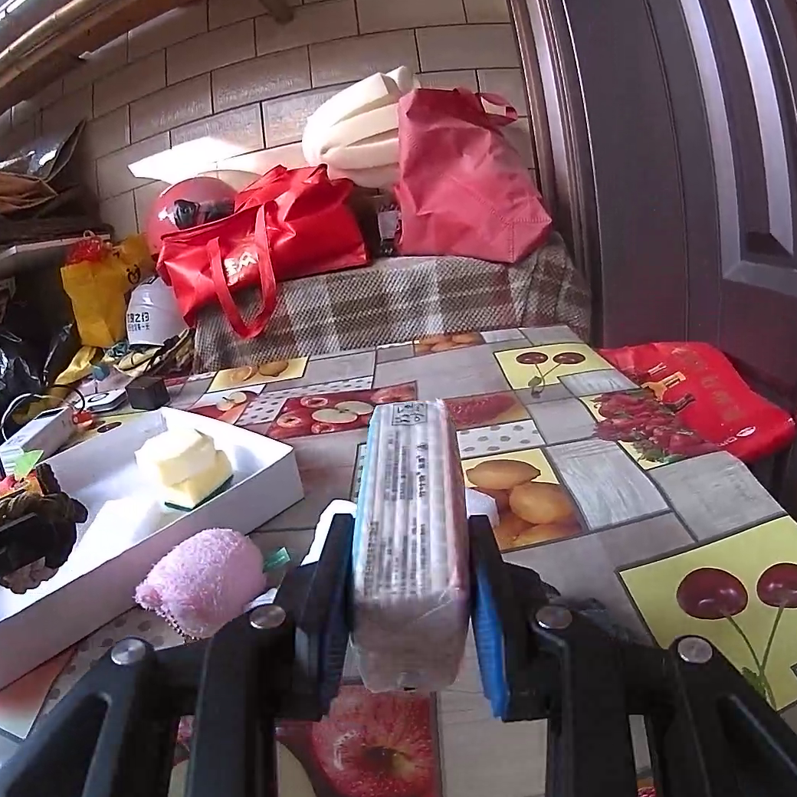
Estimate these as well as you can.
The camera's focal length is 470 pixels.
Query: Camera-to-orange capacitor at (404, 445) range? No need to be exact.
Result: orange capacitor not visible
Query: Point to a fruit-pattern cloth, then give the depth in centimetres.
Result: (708, 499), 26 cm
